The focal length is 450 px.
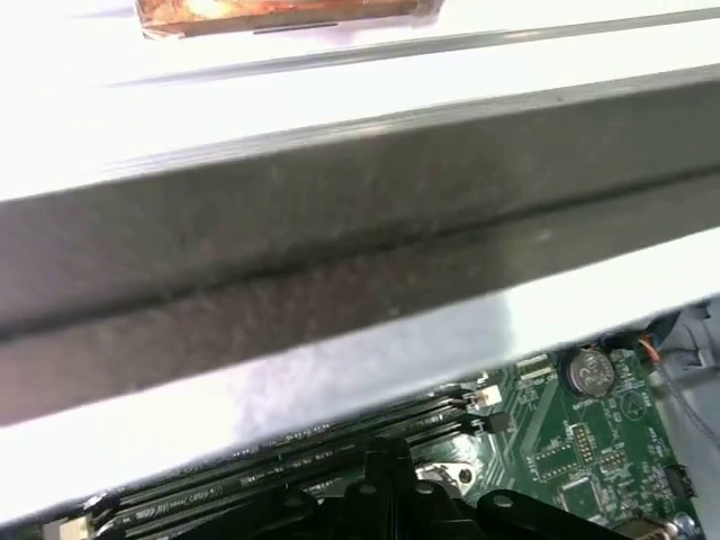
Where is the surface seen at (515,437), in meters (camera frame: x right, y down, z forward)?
(0.064, 0.067, 0.182)

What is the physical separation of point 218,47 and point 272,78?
0.030 m

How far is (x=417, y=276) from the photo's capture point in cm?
3.1

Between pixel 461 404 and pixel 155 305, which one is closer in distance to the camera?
pixel 155 305

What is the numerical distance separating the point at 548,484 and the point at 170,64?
0.255 meters

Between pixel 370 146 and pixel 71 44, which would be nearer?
pixel 370 146

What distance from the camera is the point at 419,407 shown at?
176mm

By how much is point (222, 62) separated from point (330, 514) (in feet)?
0.692

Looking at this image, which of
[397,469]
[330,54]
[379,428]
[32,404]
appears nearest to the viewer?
[32,404]

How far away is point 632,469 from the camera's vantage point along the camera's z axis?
0.619ft

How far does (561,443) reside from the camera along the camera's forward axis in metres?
0.185

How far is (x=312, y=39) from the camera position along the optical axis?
23.1 centimetres

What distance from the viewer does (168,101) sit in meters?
0.210

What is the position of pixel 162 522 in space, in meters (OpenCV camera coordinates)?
(-0.068, 0.086, 0.152)

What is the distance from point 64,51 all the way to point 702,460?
14.13 inches

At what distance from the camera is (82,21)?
0.691 ft

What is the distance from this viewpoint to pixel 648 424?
195mm

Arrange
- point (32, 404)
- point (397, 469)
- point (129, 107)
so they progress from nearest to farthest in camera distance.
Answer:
point (32, 404) < point (397, 469) < point (129, 107)

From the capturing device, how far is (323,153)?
30 mm

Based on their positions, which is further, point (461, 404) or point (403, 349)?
point (461, 404)

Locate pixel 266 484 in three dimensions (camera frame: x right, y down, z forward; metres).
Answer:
(-0.034, 0.076, 0.161)

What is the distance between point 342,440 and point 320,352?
0.497 feet
